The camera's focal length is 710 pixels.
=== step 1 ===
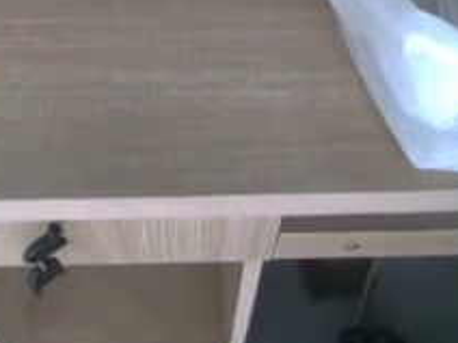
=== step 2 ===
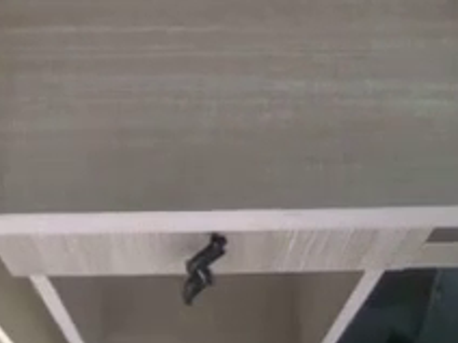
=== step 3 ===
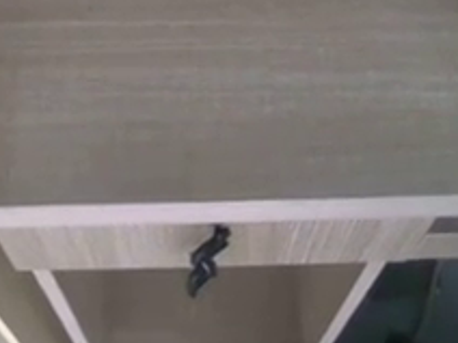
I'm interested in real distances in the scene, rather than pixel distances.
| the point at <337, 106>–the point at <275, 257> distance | 0.140 metres |
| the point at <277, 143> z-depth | 0.425 metres |
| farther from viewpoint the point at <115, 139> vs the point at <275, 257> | the point at <275, 257> |
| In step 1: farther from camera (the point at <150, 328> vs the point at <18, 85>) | the point at <150, 328> |
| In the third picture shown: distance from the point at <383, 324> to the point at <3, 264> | 0.679 metres |
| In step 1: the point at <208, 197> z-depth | 0.405 metres |
